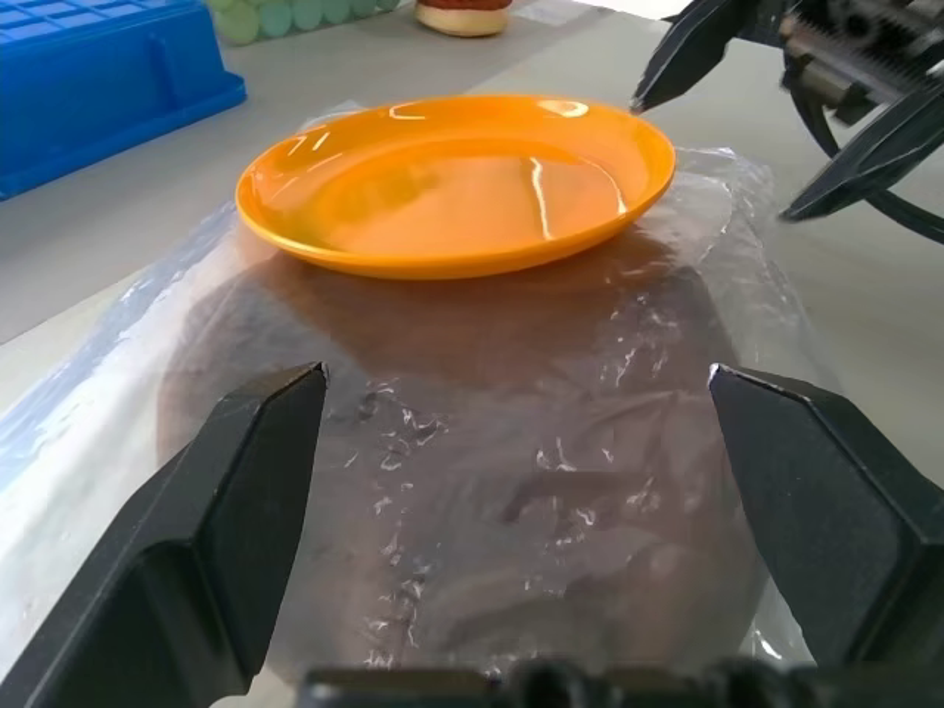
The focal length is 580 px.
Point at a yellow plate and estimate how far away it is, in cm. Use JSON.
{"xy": [466, 185], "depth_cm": 26.7}
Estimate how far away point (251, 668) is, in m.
0.070
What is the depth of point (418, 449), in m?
0.137
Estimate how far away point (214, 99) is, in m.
0.373
